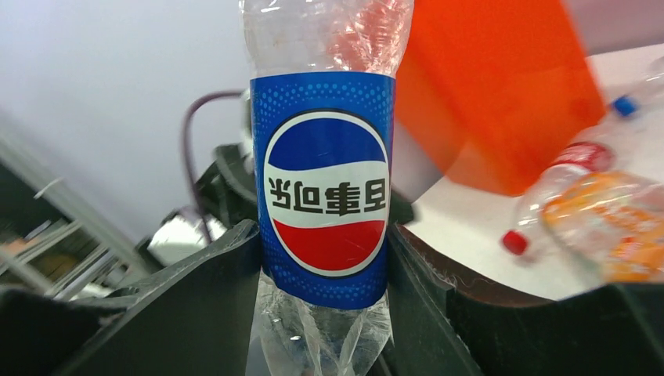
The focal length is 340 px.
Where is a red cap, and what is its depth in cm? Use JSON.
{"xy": [515, 242], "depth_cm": 43.9}
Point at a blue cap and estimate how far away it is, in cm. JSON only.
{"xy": [623, 105], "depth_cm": 50.7}
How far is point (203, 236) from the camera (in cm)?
46.9
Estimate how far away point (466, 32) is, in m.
0.461
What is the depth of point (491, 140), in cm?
51.0
